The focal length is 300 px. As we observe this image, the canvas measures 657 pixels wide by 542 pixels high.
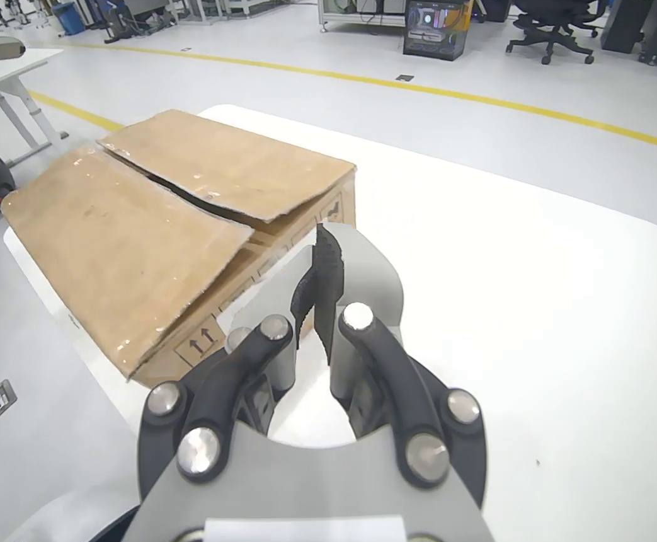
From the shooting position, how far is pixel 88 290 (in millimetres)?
212

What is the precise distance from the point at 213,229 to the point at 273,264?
56 millimetres

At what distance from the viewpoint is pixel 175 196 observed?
265mm

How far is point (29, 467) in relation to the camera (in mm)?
807

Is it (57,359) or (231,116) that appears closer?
(231,116)

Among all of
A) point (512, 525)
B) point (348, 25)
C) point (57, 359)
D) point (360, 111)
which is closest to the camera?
point (512, 525)

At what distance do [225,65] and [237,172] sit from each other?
3146 millimetres

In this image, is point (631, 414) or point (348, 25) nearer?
point (631, 414)

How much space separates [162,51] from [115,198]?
4.093m

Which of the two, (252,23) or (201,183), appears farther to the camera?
(252,23)

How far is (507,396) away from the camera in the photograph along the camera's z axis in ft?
0.980

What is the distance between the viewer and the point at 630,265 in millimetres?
371

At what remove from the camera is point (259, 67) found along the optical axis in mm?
2553

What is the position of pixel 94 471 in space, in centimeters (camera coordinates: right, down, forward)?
(-64.3, 55.3, 80.4)

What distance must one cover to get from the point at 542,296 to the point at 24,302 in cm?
171.2

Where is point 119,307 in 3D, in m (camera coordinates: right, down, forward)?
(-0.142, 0.026, 0.201)

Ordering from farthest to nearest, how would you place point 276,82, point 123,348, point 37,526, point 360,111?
point 276,82, point 360,111, point 37,526, point 123,348

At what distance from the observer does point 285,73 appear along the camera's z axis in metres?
2.422

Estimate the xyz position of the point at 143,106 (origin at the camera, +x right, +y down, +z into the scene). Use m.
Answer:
(-1.500, -1.321, 2.261)

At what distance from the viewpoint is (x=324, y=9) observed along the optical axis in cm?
288.7

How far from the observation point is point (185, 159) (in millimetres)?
303

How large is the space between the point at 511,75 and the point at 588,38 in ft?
4.676

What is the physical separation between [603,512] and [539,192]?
1.332 ft
